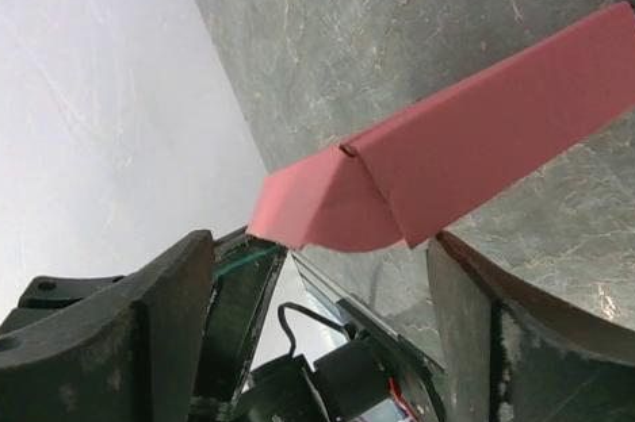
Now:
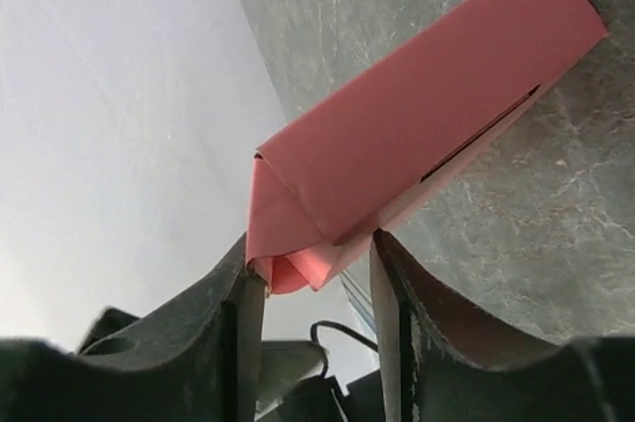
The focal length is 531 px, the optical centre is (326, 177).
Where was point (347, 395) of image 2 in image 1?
[315, 372]
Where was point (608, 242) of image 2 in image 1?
[573, 163]
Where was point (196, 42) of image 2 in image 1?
[147, 35]
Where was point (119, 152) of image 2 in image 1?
[69, 147]
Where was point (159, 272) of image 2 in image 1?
[113, 269]
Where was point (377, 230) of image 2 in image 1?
on the gripper
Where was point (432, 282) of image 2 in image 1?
on the gripper
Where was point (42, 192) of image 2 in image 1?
out of view
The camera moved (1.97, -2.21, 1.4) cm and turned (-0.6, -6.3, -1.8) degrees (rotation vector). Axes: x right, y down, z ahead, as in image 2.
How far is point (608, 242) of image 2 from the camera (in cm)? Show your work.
Match in image 1: (573, 163)
Lens distortion: small
With the camera's turn undone = (573, 163) rotated by (0.6, 6.3, 1.8) degrees = (649, 166)
Shift in y = 166 − 242 = -76 px
Pixels from centre = 166 − 177 = -11 px
Depth = (focal length × move down − pixels from centre × move ahead) ÷ shift = (531 × (-2.21) − (-11) × 1.4) ÷ (-76) = (-1173.51 − (-15.4)) ÷ (-76) = -1158.11 ÷ (-76) = 15.2 cm
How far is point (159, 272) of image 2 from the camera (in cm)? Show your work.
Match in image 1: (113, 269)
Lens distortion: small
With the camera's turn undone = (113, 269) rotated by (0.6, 6.3, 1.8) degrees = (176, 254)
Shift in y = 254 − 272 = -18 px
Pixels from centre = 254 − 177 = 77 px
Depth = (focal length × move down − pixels from centre × move ahead) ÷ shift = (531 × (-2.21) − 77 × 1.4) ÷ (-18) = (-1173.51 − 107.8) ÷ (-18) = -1281.31 ÷ (-18) = 71.2 cm
